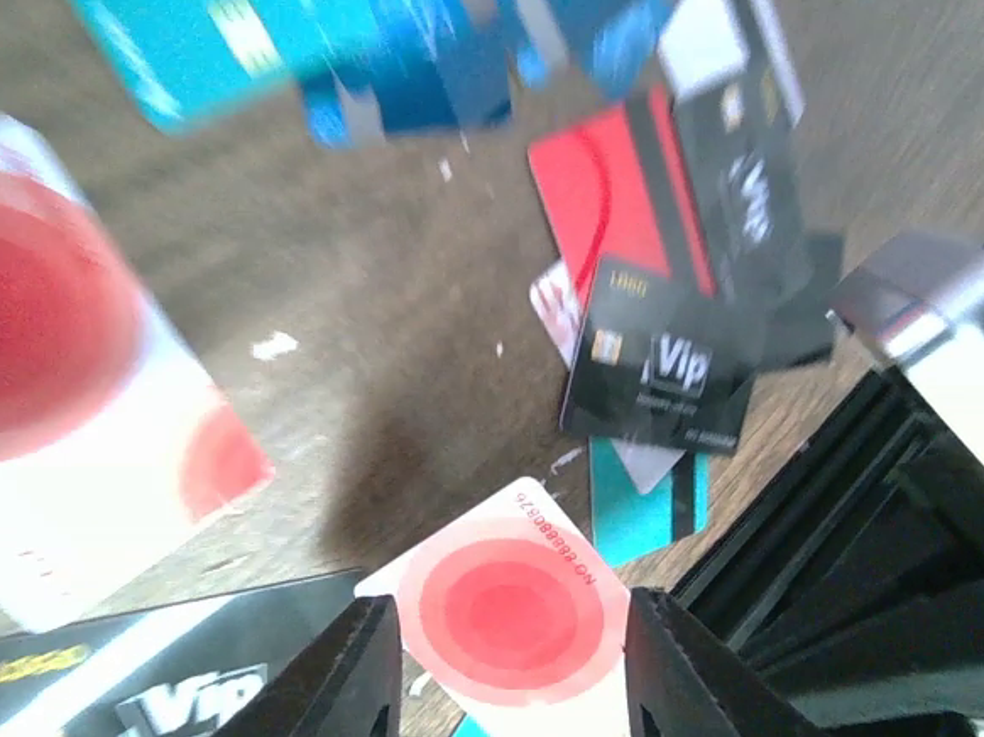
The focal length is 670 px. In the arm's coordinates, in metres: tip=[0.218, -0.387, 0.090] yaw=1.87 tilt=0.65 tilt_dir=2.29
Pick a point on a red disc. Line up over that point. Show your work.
Red disc: at (51, 296)
Going straight down, the gripper lands at: (316, 481)
Offset right in the picture: about -0.050 m
Offset up in the picture: about 0.048 m
Picture right, in the arm's axes = (cos(yaw), sin(yaw)) = (cos(1.87), sin(1.87)) = (-0.295, 0.956)
Picture up, in the arm's axes = (-sin(yaw), cos(yaw)) = (-0.956, -0.295)
Move = offset right * picture right + offset up * picture up = -0.050 * (-0.295, 0.956) + 0.048 * (-0.956, -0.295) = (-0.031, -0.062) m
Goal = tip + move = (0.218, -0.387) + (-0.031, -0.062) = (0.187, -0.449) m
Distance to move = sqrt((-0.031)^2 + (-0.062)^2) = 0.069 m
Already lined up (within 0.02 m)? 0.069 >= 0.02, so no
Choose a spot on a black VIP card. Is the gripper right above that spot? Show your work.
Black VIP card: at (666, 355)
Going straight down, the gripper lands at: (316, 481)
Offset right in the picture: about 0.123 m
Offset up in the picture: about 0.021 m
Picture right, in the arm's axes = (cos(yaw), sin(yaw)) = (cos(1.87), sin(1.87)) = (-0.295, 0.956)
Picture up, in the arm's axes = (-sin(yaw), cos(yaw)) = (-0.956, -0.295)
Move = offset right * picture right + offset up * picture up = 0.123 * (-0.295, 0.956) + 0.021 * (-0.956, -0.295) = (-0.056, 0.111) m
Goal = tip + move = (0.218, -0.387) + (-0.056, 0.111) = (0.162, -0.276) m
Distance to move = sqrt((-0.056)^2 + 0.111^2) = 0.124 m
Lined up (within 0.02 m)? 0.124 >= 0.02, so no
